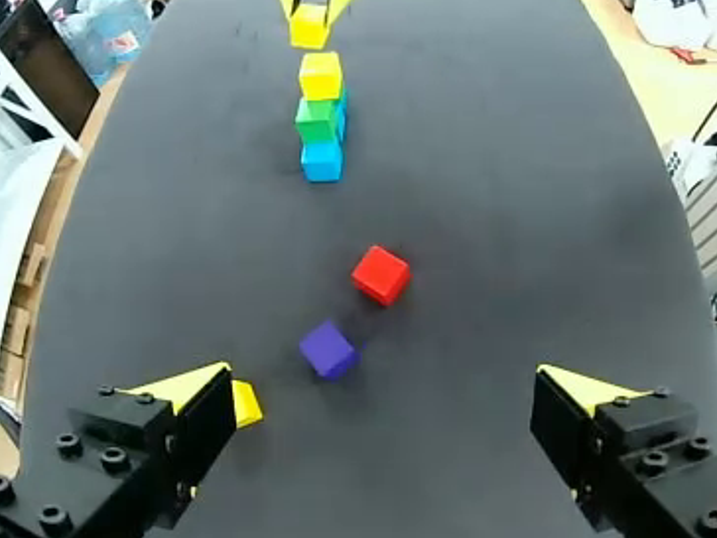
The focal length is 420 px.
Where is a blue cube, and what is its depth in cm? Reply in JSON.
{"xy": [320, 156], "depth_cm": 35.9}
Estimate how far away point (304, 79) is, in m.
0.332
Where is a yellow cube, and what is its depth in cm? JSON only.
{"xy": [320, 77], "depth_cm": 33.1}
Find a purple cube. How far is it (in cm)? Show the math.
Pixel: (325, 347)
Endpoints: (312, 333), (345, 372)
Apparent size = √((345 - 312)² + (372 - 333)²) = 51 px
Actual size ≈ 3.7 cm
Distance = focal length · actual size / apparent size = 420 · 3.7 / 51 = 30.5 cm
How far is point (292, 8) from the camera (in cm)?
33.9
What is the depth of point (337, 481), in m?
0.257
